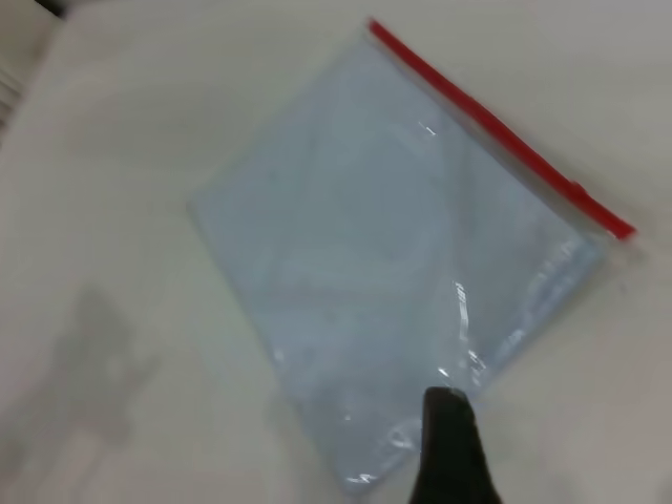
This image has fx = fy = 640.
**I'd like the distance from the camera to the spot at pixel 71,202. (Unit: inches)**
24.2 inches, roughly.

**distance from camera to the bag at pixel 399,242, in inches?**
15.4 inches or so.

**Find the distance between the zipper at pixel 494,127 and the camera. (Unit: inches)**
Somewhere near 15.3 inches.

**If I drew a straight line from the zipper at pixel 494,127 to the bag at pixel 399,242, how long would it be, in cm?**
approx 8.9 centimeters

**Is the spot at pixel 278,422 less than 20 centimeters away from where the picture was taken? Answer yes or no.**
no

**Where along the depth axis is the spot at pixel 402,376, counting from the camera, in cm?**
I'd say 36.0 centimeters.

